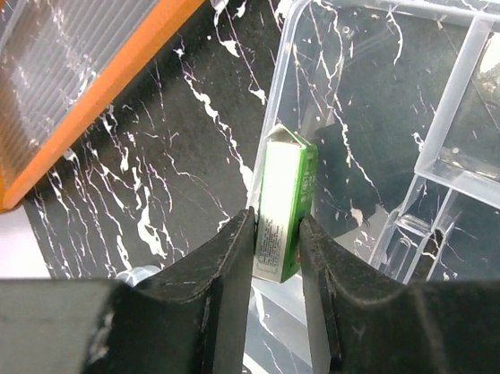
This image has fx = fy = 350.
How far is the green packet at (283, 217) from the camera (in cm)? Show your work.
Physical span ≈ 6.1 cm
Edge pixels: (276, 281), (293, 133)
Span in the image = √((293 − 276)² + (281 − 133)²) = 149 px
Depth = focal length × physical span ÷ span in the image = 350 × 6.1 ÷ 149 = 14.3 cm
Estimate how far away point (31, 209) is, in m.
0.44
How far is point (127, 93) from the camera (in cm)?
26.7
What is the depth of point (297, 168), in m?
0.14
